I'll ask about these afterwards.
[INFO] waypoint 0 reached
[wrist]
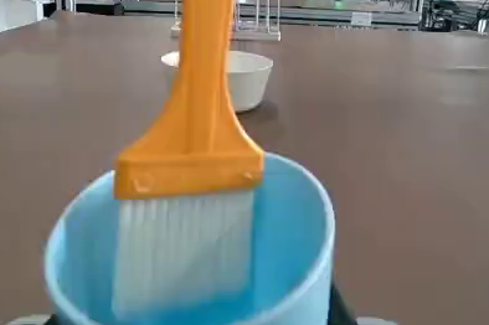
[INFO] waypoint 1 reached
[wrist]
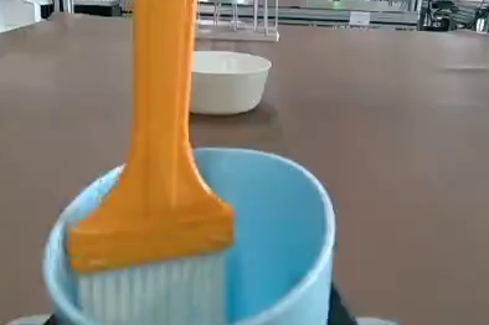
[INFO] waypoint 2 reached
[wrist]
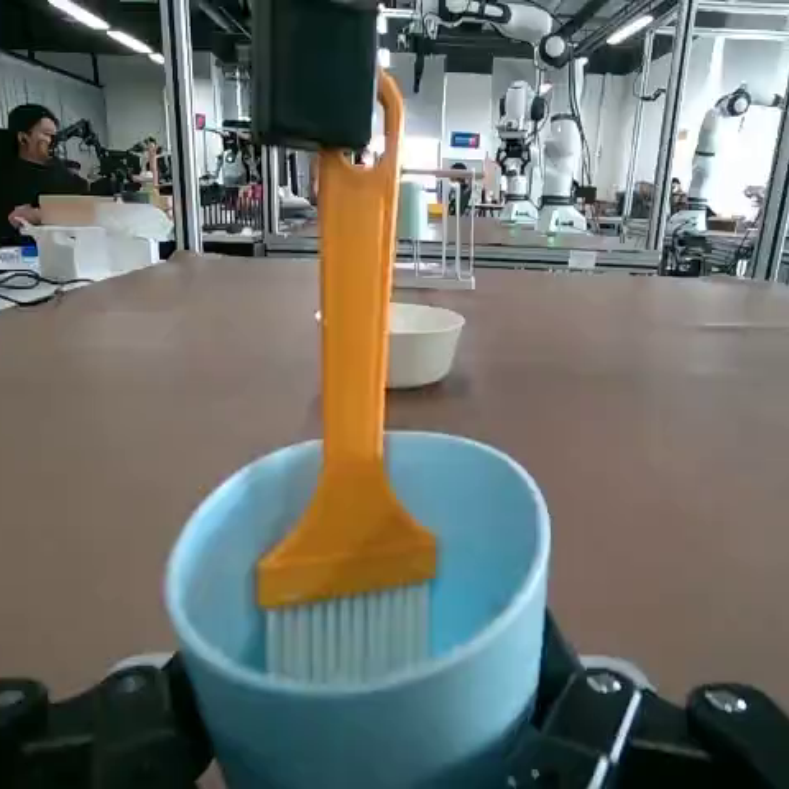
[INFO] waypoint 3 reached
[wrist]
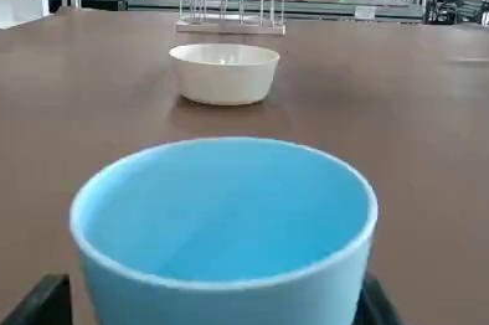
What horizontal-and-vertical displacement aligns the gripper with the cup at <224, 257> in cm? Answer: Right: 0.3 centimetres, up: 0.6 centimetres
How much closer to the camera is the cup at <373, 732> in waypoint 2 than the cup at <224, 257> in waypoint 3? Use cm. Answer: 7.3 centimetres
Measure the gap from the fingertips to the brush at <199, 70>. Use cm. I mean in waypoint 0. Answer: 7.9 centimetres
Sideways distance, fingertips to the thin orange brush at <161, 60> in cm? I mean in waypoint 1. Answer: Left: 0.7 centimetres
